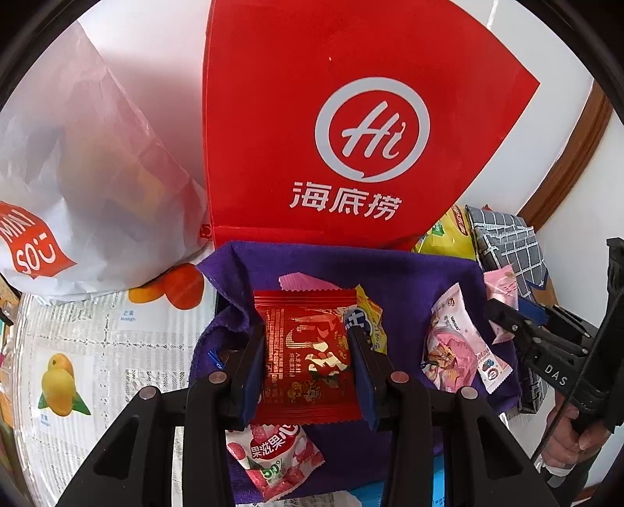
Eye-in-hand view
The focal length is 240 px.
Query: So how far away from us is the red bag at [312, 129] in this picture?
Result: 13.4 centimeters.
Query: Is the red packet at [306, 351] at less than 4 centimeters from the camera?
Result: No.
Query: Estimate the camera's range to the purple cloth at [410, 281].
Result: 26.5 centimeters.
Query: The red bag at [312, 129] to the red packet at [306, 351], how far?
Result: 12.9 centimeters.
